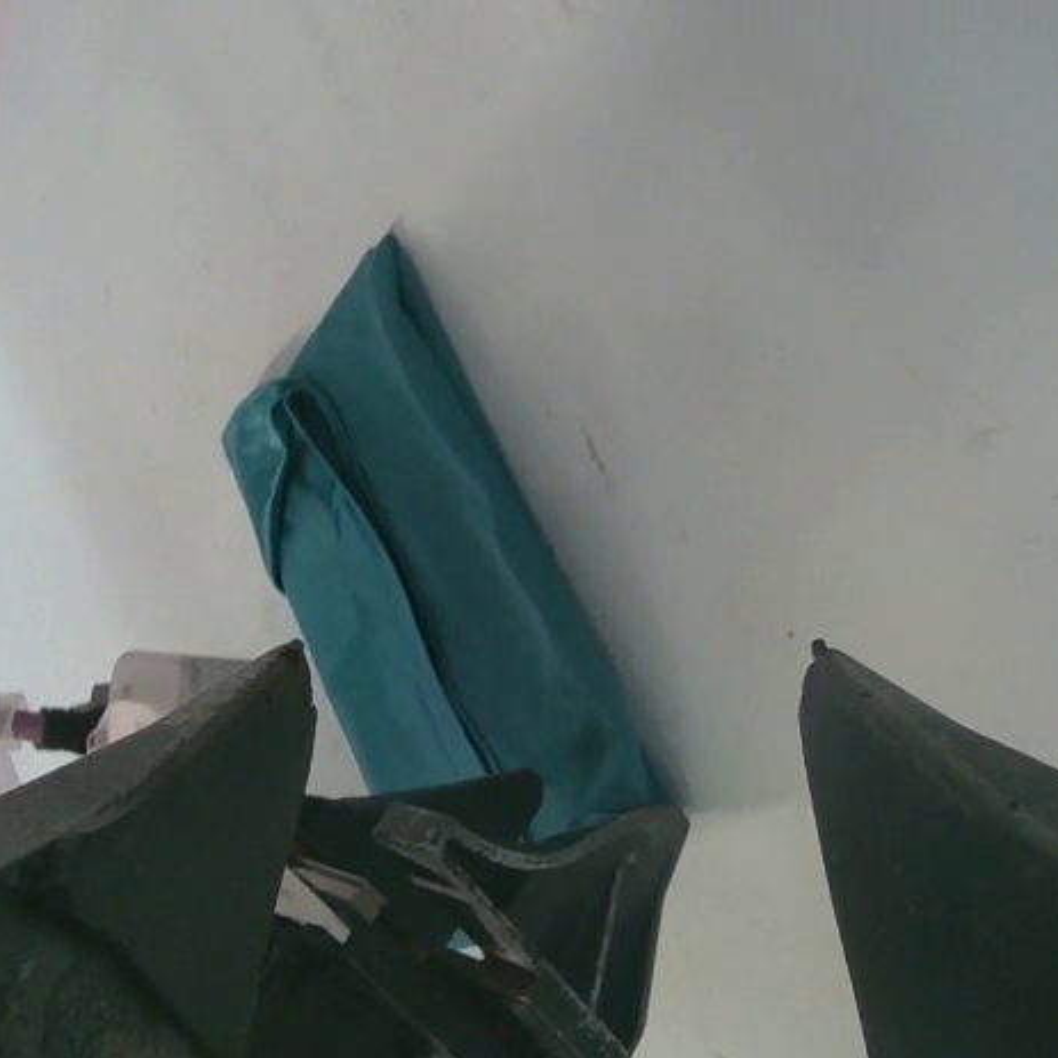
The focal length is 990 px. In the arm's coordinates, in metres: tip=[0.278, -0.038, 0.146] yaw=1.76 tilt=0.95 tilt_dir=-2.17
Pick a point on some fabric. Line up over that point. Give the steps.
Fabric: at (460, 656)
Going straight down, the gripper lands at: (941, 510)
Error right in the picture ≈ -0.179 m
Error up in the picture ≈ -0.088 m
Picture right, in the arm's axes = (cos(yaw), sin(yaw)) = (cos(1.76), sin(1.76)) = (-0.188, 0.982)
Picture up, in the arm's axes = (-sin(yaw), cos(yaw)) = (-0.982, -0.188)
Move = error right × picture right + error up × picture up = -0.179 × (-0.188, 0.982) + (-0.088) × (-0.982, -0.188) = (0.120, -0.159) m
Goal = tip + move = (0.278, -0.038) + (0.120, -0.159) = (0.398, -0.197) m
Length of the move = √(0.120² + (-0.159)²) = 0.199 m
Lined up before the move (within 0.02 m)? 0.199 ≥ 0.02, so no
